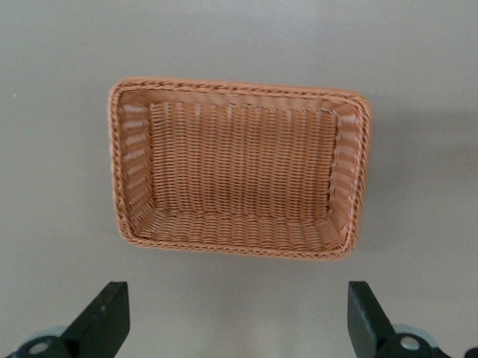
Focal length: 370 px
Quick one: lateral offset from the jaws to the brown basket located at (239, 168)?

It comes to 1.0 inches to the left.

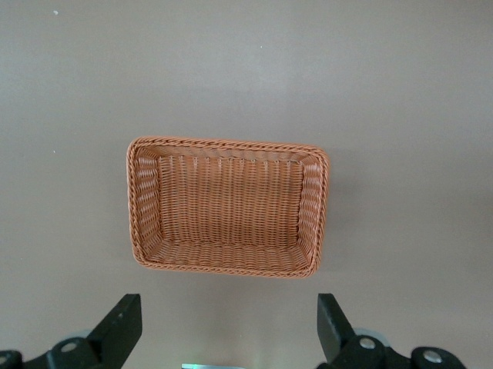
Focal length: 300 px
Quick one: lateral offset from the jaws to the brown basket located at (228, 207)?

It comes to 1.2 inches to the left.

